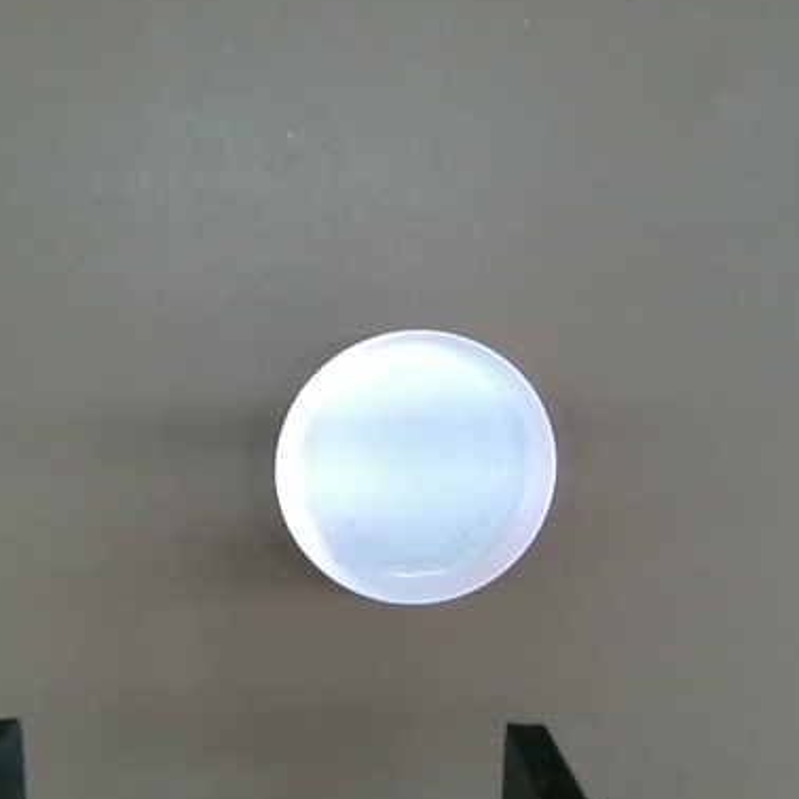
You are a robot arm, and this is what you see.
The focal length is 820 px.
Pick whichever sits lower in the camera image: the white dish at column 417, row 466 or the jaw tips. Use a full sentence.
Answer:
The jaw tips are lower in the camera image.
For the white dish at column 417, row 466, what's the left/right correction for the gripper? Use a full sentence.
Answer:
The arm's lateral step to align the jaws with the white dish at column 417, row 466 is 76 millimeters right.
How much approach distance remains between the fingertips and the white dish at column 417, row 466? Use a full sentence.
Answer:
The forward offset of the white dish at column 417, row 466 from the gripper's fingertips along the approach axis is 394 millimeters.
